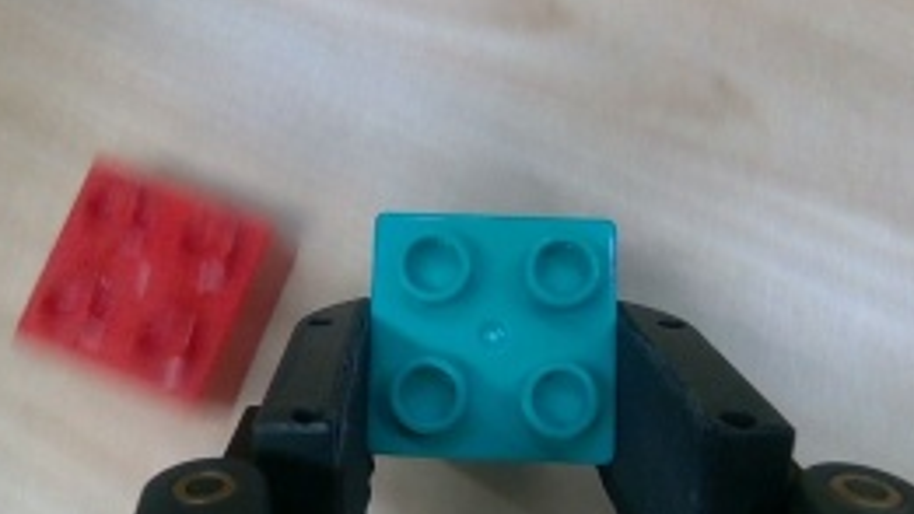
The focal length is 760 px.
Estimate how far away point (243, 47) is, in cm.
14.3
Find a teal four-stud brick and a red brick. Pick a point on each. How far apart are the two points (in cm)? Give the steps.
Teal four-stud brick: at (495, 337), depth ~ 9.6 cm
Red brick: at (152, 295), depth ~ 11.7 cm
Gap across the image ~ 5.1 cm
Depth gap = 11.7 - 9.6 = 2.1 cm
Straight-line distance = sqrt(gap across the image**2 + depth gap**2) = sqrt(5.1**2 + 2.1**2) = 5.5 cm
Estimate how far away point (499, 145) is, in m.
0.137
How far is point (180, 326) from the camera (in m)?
0.116
